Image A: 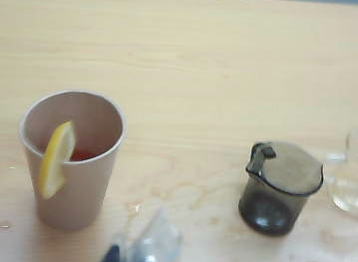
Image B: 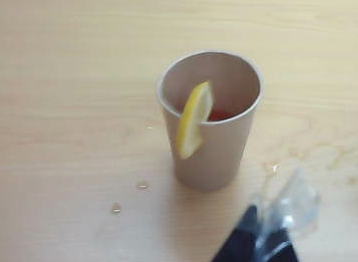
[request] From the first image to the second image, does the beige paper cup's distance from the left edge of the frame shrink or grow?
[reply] grow
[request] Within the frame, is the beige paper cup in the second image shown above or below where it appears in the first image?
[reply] above
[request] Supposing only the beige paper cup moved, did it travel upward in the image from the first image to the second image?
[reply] yes
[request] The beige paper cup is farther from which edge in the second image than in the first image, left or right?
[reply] left
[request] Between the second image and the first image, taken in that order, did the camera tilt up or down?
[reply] up
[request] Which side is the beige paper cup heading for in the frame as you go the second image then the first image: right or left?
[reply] left
